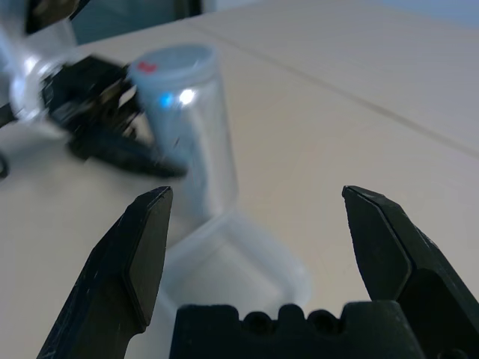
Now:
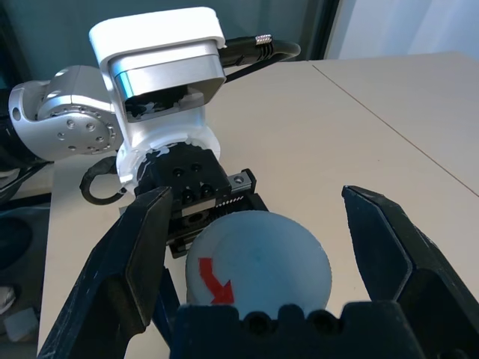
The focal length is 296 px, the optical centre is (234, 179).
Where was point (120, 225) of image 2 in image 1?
on the gripper
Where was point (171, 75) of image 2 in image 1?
out of view
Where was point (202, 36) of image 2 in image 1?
out of view
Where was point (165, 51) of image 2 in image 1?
out of view
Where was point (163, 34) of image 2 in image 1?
out of view
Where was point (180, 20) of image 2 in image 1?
out of view
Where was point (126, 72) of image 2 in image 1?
out of view
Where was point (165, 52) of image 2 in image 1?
out of view
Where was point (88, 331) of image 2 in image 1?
on the gripper
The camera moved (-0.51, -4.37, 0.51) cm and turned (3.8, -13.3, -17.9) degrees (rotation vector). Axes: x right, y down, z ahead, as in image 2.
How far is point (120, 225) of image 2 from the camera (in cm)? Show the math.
Same point in image 1: it moves with the camera, so can't triangulate
Depth by eye ≈ 9.3 cm
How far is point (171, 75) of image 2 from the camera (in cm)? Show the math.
Same point in image 1: out of view, so can't triangulate
Depth by eye ≈ 13.5 cm
